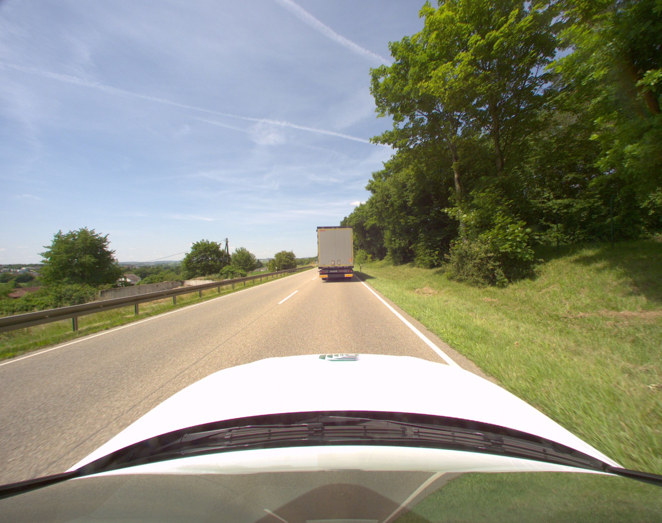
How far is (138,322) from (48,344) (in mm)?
2086

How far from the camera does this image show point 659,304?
5944 mm

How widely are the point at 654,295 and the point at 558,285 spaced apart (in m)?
2.54

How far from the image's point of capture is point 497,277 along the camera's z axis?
1081 cm

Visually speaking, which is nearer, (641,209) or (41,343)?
(41,343)

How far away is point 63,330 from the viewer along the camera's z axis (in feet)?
23.6

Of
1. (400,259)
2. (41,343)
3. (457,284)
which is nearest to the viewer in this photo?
(41,343)

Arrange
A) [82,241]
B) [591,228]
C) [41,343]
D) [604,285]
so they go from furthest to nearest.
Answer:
[82,241] → [591,228] → [604,285] → [41,343]

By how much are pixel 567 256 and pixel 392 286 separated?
7.95 meters

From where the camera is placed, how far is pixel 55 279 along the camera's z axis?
42.0 m

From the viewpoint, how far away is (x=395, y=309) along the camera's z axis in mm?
7721

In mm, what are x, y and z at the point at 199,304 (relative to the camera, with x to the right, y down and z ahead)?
(-5970, 1903, 10894)

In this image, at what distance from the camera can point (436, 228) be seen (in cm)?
2343

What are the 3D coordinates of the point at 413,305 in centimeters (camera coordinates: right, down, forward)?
(242, 138, 769)

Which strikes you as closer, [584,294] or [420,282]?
[584,294]

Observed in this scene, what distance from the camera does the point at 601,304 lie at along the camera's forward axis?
21.7 feet

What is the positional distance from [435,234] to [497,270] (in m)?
11.9

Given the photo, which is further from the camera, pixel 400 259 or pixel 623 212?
pixel 400 259

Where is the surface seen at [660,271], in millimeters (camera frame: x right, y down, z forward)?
(9456, 337, 7216)

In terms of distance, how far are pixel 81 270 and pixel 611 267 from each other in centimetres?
6282

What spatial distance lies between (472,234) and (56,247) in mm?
62053

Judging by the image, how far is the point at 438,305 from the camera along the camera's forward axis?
25.4 ft

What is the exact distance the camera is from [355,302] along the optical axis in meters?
9.13
